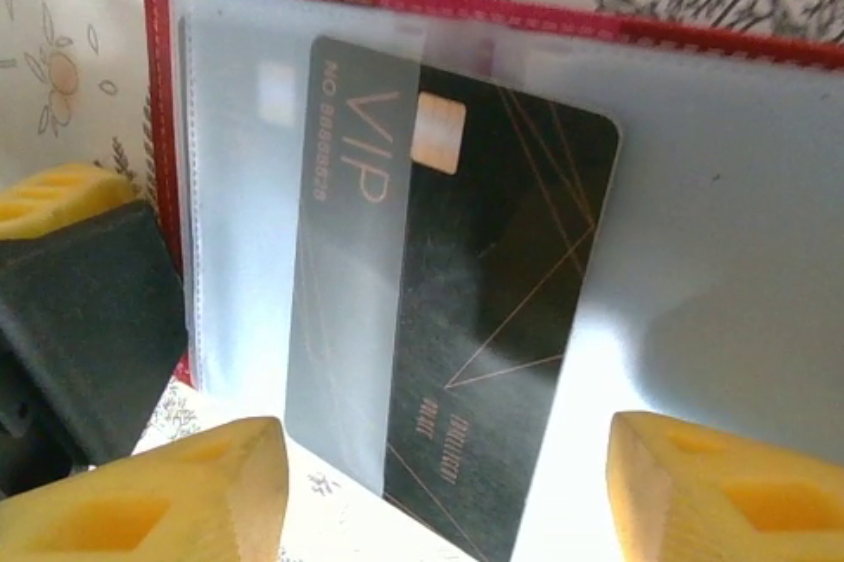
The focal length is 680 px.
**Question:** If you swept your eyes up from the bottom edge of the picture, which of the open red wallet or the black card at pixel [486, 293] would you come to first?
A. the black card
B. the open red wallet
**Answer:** A.

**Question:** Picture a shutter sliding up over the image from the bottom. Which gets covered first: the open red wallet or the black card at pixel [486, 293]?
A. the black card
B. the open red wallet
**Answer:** A.

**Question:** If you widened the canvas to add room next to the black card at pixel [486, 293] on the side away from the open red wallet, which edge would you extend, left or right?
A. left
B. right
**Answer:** A.

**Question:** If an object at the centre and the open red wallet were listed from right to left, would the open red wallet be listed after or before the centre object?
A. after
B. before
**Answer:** B.

